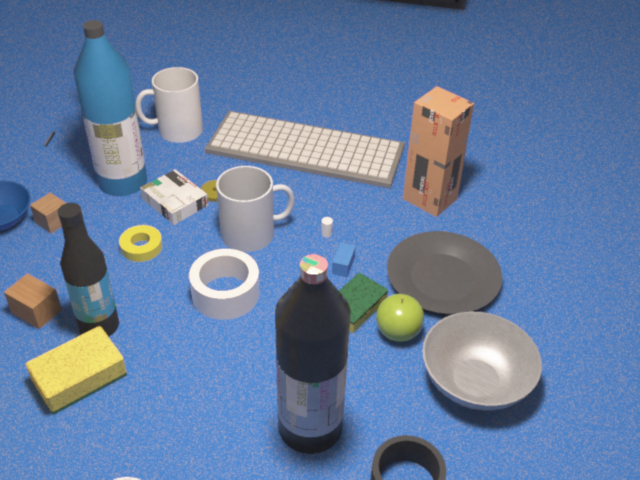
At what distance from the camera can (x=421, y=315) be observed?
1.174 metres

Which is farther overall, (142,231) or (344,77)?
(344,77)

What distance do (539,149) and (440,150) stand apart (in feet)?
1.086

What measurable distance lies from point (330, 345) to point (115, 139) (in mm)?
627

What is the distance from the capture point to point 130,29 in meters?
1.853

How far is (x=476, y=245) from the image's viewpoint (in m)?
1.330

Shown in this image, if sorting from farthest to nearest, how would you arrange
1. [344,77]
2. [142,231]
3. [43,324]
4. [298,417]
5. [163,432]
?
[344,77], [142,231], [43,324], [163,432], [298,417]

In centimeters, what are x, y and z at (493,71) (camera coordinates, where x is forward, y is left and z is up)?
(175.4, -37.8, 36.7)

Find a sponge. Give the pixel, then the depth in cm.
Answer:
(76, 369), 110.2 cm

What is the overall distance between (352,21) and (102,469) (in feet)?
4.060

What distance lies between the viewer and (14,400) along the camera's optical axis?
1112 millimetres

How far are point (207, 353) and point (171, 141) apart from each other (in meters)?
0.526

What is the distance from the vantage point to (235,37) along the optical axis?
1.837 m

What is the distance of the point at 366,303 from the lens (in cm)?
122.0

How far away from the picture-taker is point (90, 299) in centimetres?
113.1

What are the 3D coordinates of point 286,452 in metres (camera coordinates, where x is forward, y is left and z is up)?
(1.062, 0.044, -0.280)

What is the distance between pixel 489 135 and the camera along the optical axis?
1.583 meters

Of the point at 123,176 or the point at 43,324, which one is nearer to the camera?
the point at 43,324

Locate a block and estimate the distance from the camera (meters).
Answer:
(33, 301), 1.181 meters
